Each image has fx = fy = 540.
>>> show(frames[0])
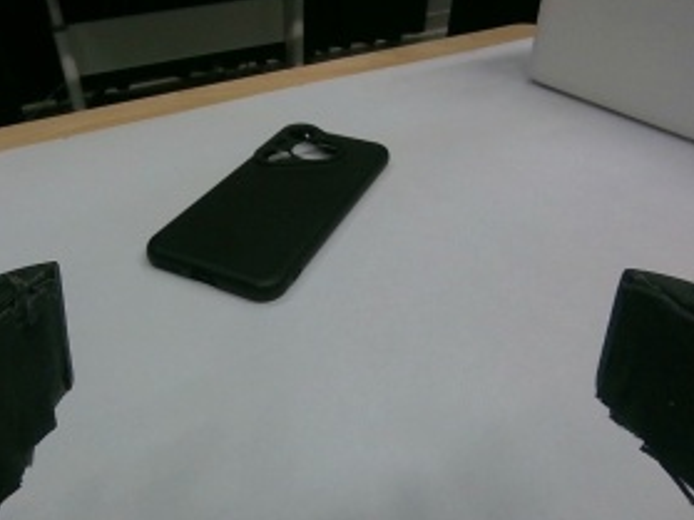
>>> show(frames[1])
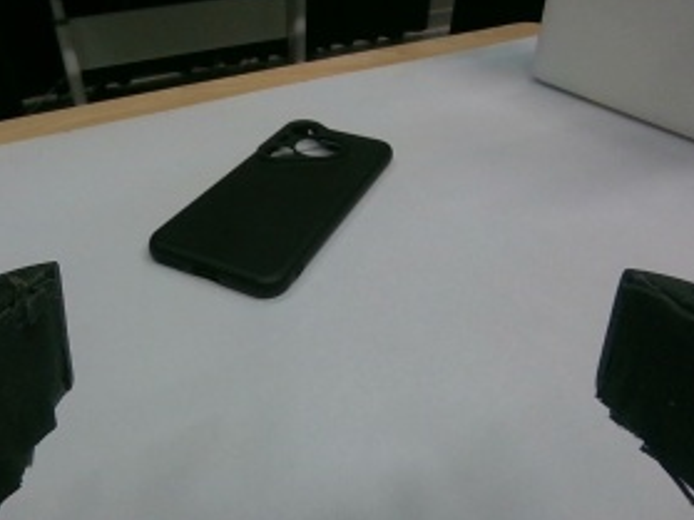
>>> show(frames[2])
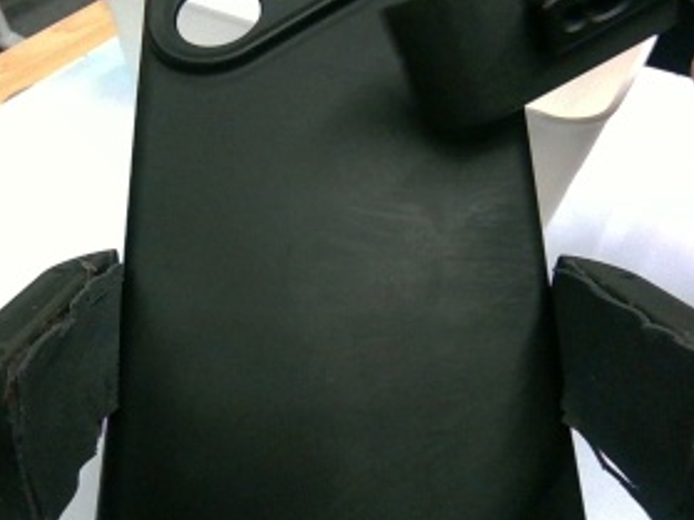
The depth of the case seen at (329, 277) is 8.6cm.
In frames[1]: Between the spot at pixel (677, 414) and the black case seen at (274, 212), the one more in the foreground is the spot at pixel (677, 414).
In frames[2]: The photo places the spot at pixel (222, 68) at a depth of 9.5cm.
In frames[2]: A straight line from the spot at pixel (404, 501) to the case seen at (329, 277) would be 3.5cm long.
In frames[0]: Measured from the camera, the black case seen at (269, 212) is 28.8cm away.
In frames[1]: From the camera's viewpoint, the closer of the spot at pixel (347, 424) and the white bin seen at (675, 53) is the spot at pixel (347, 424).
